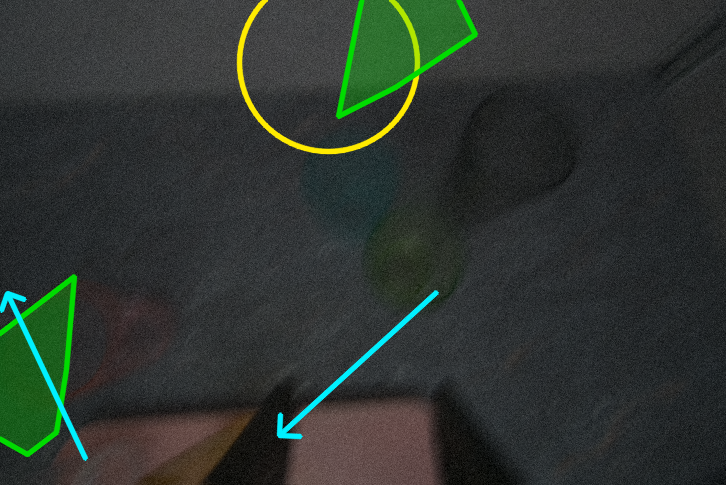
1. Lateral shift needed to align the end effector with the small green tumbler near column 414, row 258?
2.5 in right
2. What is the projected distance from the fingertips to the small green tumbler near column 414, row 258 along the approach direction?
8.8 in
